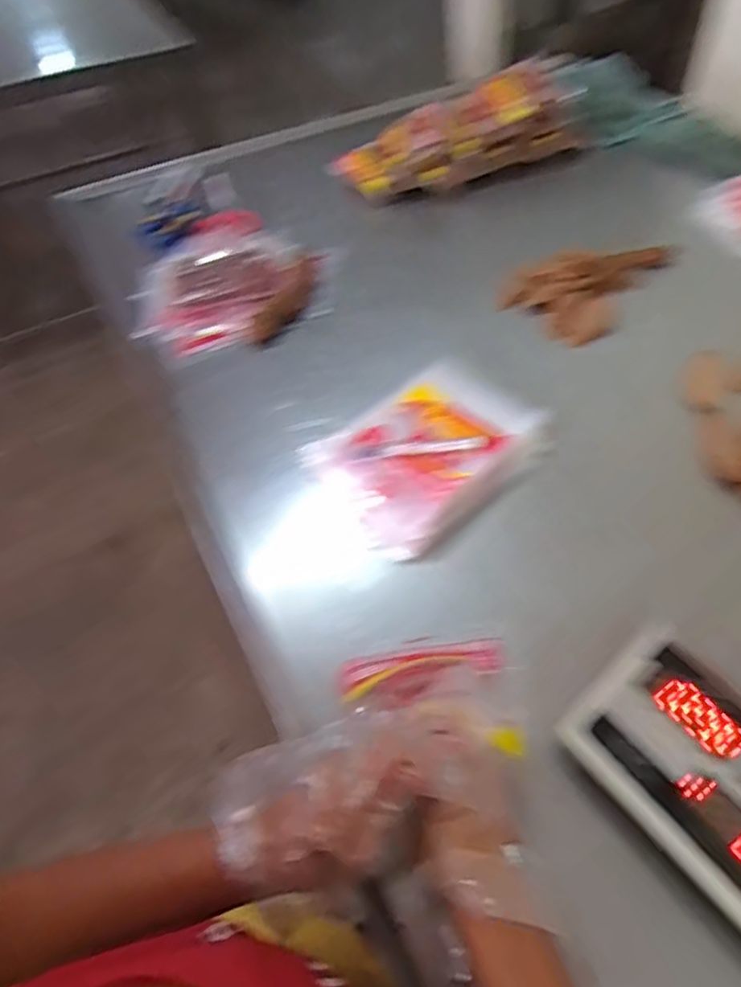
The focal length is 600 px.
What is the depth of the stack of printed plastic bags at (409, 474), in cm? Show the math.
Endpoints: (367, 548), (546, 413)
True size ~ 23.5 cm
Size in the image = sqrt((546 - 367)**2 + (548 - 413)**2) = 224 px
Distance from the camera = focal length * true size / size in the image = 600 * 23.5 / 224 = 62.9 cm
